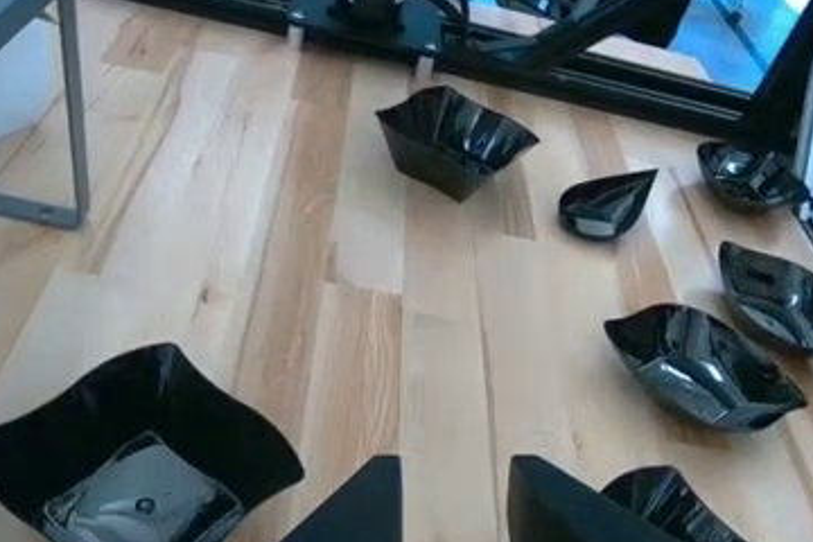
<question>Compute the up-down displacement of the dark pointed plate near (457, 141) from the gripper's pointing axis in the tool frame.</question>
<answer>1.2 in up</answer>
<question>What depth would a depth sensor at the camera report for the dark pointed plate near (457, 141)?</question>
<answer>19.6 in</answer>
